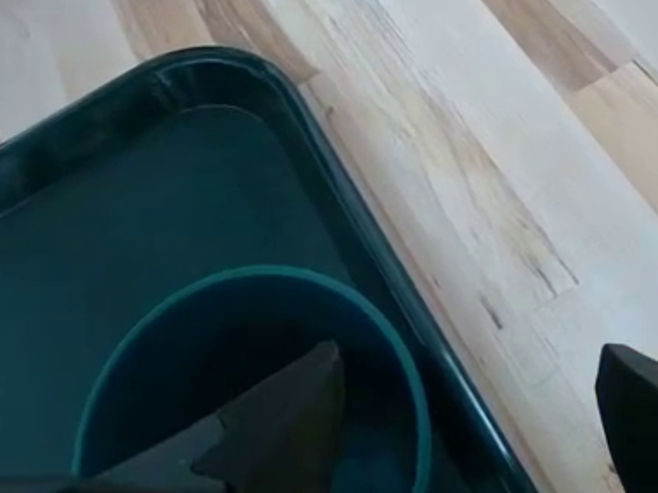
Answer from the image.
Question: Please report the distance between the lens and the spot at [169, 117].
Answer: 0.320 meters

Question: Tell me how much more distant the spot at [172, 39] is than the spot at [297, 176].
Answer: 0.070 meters

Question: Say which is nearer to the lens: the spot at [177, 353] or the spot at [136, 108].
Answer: the spot at [177, 353]

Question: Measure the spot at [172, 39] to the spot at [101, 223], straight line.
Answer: 0.118 meters

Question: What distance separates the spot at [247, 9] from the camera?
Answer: 0.342 meters

